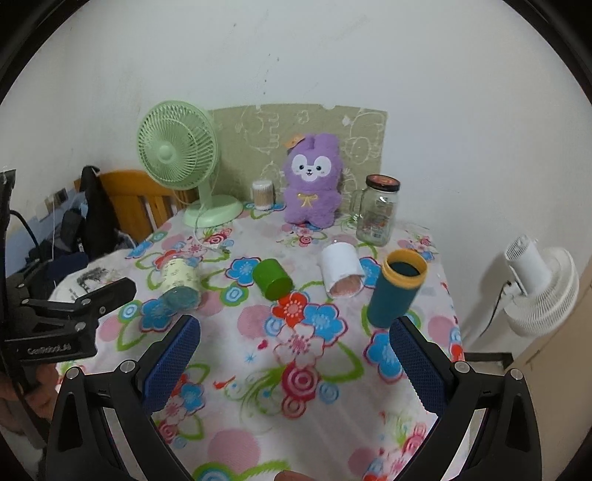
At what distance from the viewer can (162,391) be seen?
0.217 ft

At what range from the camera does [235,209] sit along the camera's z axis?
0.59 metres

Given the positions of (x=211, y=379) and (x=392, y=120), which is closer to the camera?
(x=211, y=379)

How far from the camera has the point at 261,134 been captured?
53.4cm

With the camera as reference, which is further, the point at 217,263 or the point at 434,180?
the point at 434,180

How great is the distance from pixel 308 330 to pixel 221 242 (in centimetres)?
28.6

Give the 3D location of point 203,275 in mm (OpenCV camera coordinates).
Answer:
(-170, 42, 398)

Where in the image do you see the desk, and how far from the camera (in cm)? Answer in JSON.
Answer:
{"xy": [296, 389], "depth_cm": 23.5}

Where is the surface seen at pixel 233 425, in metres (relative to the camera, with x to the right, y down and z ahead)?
(-0.068, 0.193, 0.194)

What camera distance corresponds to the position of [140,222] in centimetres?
81.9

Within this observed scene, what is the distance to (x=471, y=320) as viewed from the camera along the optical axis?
68.6cm

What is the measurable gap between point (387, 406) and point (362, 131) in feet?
1.77

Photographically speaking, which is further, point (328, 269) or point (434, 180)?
point (434, 180)

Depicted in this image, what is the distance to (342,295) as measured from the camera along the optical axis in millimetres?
359

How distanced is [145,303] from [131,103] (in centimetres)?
73.4

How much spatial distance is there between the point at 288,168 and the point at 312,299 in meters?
0.31

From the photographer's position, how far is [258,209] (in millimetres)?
613

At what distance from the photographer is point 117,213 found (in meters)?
0.82
